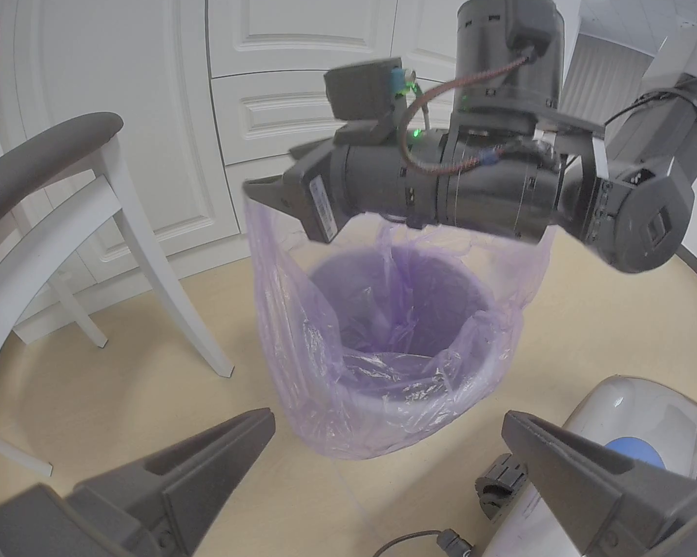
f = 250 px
Input: Is the spot at column 216, row 156 less than 30 cm away from where the picture was taken? Answer yes or no.
Output: no
Input: Next, the distance between the spot at column 344, row 59 and the spot at column 203, row 396. No need to be exact. Answer in a sentence.
Output: The direct distance between the spot at column 344, row 59 and the spot at column 203, row 396 works out to 74 cm.
Input: Depth to the spot at column 254, row 130, please. No need to be exact. Answer in a sentence.
Output: The spot at column 254, row 130 appears at a camera distance of 49 cm.
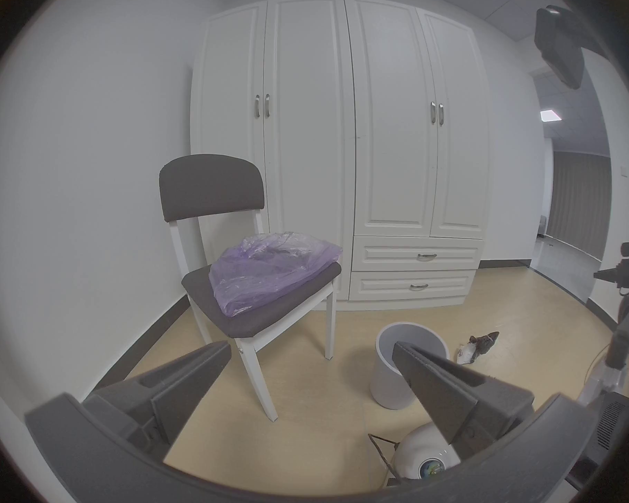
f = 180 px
Input: Is the spot at column 432, row 333 less than 90 cm away from where the picture was taken? Answer yes or no.
Output: yes
Input: Next, the distance between the spot at column 352, row 125 and the spot at column 192, row 273. No need to be exact. Answer in a sentence.
Output: The direct distance between the spot at column 352, row 125 and the spot at column 192, row 273 works out to 84 cm.
Input: Depth to the spot at column 375, row 393, please. No need to be exact. Answer in a sentence.
Output: The spot at column 375, row 393 appears at a camera distance of 49 cm.
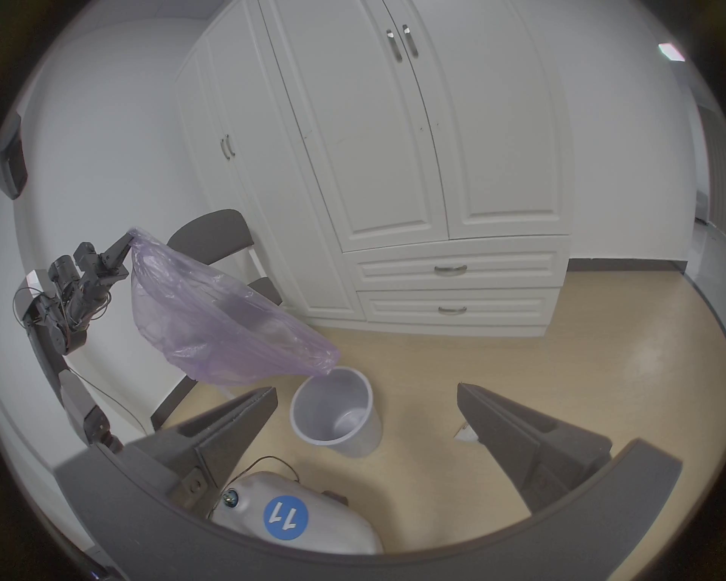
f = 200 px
Input: Is the spot at column 291, row 176 less than 90 cm away from where the picture was taken? Answer yes or no.
Output: yes
Input: Next, the distance between the spot at column 316, row 235 and the spot at column 350, row 275. No need to be exact. Answer in a sentence.
Output: The direct distance between the spot at column 316, row 235 and the spot at column 350, row 275 works out to 21 cm.
Input: Depth to the spot at column 350, row 275, please. No need to be exact. Answer in a sentence.
Output: The spot at column 350, row 275 appears at a camera distance of 82 cm.
